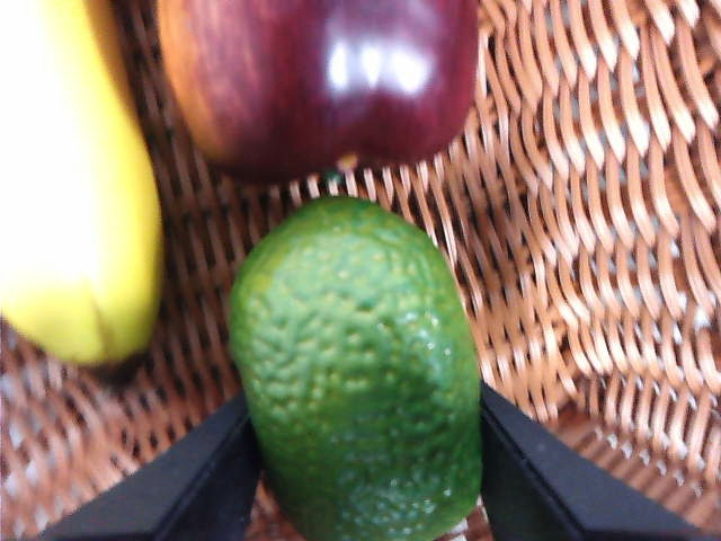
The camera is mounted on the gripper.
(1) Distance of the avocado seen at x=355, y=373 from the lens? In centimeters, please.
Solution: About 8.2 centimeters.
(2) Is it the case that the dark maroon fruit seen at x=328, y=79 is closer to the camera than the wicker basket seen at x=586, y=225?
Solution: Yes.
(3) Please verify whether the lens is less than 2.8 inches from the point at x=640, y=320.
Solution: No.
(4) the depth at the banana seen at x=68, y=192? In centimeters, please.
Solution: That's 10.1 centimeters.
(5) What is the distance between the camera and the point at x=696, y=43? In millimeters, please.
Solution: The depth is 103 millimeters.
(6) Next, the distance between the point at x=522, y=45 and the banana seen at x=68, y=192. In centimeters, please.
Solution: approx 11.6 centimeters
